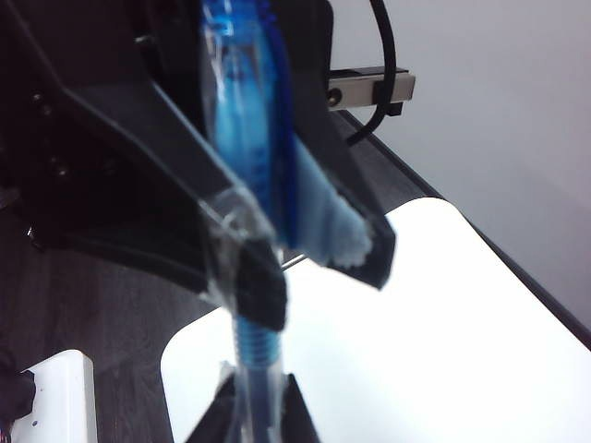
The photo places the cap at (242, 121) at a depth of 0.071 m.
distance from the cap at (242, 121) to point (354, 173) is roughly 0.022 m
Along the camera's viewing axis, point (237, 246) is 0.070 m out.
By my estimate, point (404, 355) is 0.488 m from the camera.
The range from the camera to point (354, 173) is 0.076 m.
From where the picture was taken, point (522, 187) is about 1.045 m away.
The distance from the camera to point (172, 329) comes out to 1.464 m.
